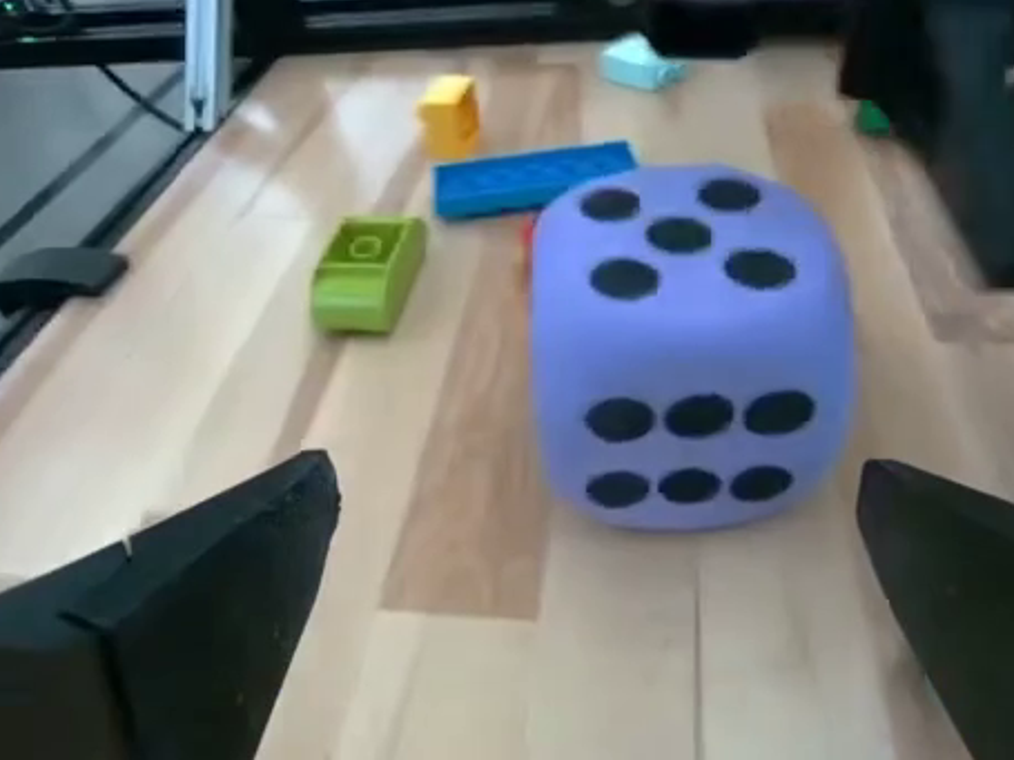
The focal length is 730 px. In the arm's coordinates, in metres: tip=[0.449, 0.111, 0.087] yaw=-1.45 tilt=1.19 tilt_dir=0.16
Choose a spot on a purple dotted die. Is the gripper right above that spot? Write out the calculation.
Purple dotted die: at (689, 359)
Spot straight below the gripper: (617, 740)
Offset right in the image ≈ 0.022 m
Offset up in the image ≈ 0.056 m
Image right, in the arm's axes = (cos(yaw), sin(yaw)) = (cos(-1.45), sin(-1.45)) = (0.121, -0.993)
Image up, in the arm's axes = (-sin(yaw), cos(yaw)) = (0.993, 0.121)
Move = offset right · image right + offset up · image up = 0.022 · (0.121, -0.993) + 0.056 · (0.993, 0.121) = (0.058, -0.015) m
Target = tip + move = (0.449, 0.111) + (0.058, -0.015) = (0.507, 0.096) m
Length of the move = √(0.058² + (-0.015)²) = 0.060 m
Lined up (within 0.02 m)? 0.060 ≥ 0.02, so no
